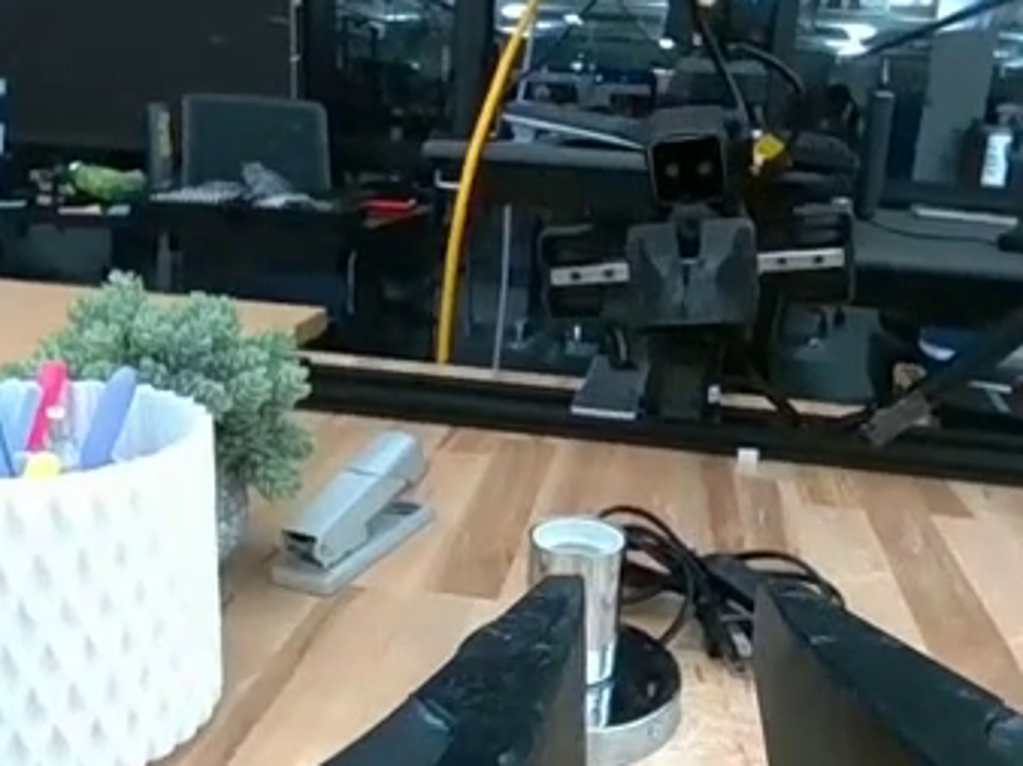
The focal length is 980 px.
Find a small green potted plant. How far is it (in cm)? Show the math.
Location: (177, 337)
Edges: (82, 298), (299, 482)
Apparent size = sqrt((299 - 82)**2 + (482 - 298)**2) = 285 px
True size ~ 13.4 cm
Depth = focal length * true size / apparent size = 980 * 13.4 / 285 = 46.1 cm
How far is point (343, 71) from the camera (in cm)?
341.6
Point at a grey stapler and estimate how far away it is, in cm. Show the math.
Location: (358, 519)
Edges: (327, 487), (382, 555)
Apparent size = sqrt((382 - 327)**2 + (555 - 487)**2) = 87 px
True size ~ 4.9 cm
Depth = focal length * true size / apparent size = 980 * 4.9 / 87 = 55.2 cm
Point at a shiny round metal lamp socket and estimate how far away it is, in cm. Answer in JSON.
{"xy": [643, 713], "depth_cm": 38.5}
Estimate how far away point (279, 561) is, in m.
0.51
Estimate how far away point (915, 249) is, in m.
1.15
